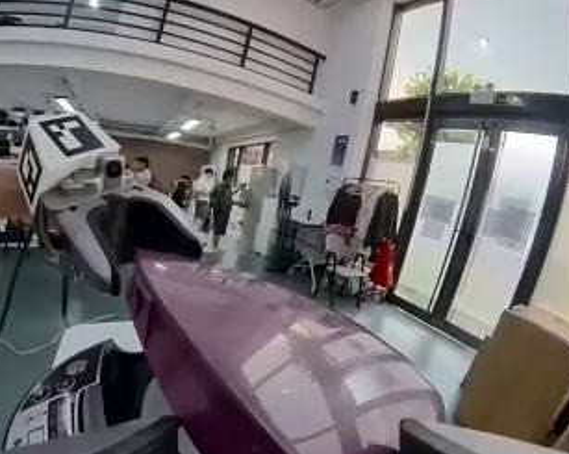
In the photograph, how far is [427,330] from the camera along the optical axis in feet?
9.546

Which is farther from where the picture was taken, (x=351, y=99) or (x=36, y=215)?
(x=351, y=99)

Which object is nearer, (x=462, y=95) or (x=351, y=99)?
(x=462, y=95)

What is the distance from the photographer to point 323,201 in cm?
459.4

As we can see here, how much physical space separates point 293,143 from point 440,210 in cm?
315.4

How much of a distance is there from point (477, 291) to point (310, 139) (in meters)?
3.631

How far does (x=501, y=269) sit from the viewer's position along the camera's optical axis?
247.2 cm

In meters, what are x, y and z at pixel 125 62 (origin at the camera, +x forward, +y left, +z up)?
(3.287, 2.051, 2.252)

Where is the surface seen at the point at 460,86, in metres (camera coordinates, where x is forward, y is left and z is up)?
(3.083, -2.129, 1.816)

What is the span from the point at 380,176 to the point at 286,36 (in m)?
2.870

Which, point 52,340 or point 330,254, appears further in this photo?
point 330,254

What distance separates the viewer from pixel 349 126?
168.12 inches

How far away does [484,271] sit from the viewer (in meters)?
2.624

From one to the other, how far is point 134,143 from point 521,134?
23.902 feet

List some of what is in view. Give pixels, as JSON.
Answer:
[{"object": "lid", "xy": [273, 380]}]

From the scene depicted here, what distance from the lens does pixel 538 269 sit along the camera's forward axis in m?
2.128

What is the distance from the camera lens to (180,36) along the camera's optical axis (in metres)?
3.726

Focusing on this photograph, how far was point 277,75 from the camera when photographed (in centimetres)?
458.7
